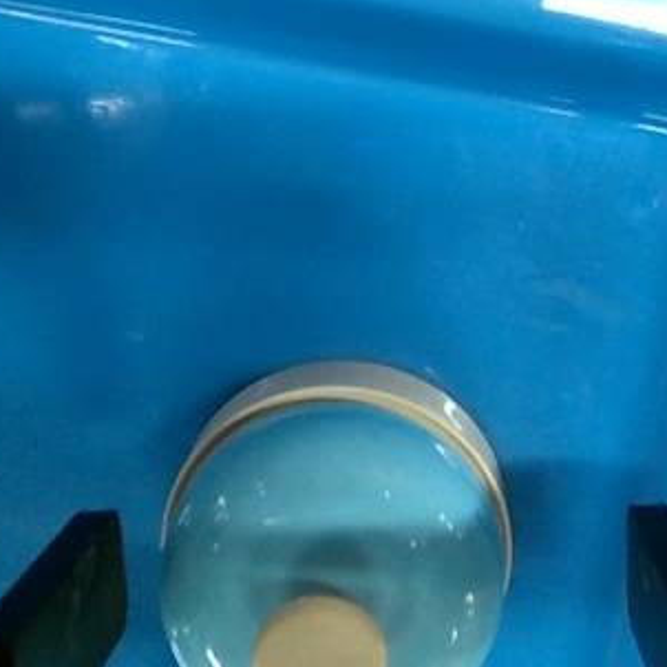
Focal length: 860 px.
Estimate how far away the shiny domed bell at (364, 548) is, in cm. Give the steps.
Actual span ≈ 5.8 cm
Endpoints: (162, 548), (511, 548)
Apparent span = 511 − 162 = 349 px
Depth = focal length × actual span / apparent span = 860 × 5.8 / 349 = 14.3 cm
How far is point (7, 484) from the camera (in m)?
0.16
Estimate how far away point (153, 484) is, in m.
0.17
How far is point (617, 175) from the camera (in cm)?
15.6
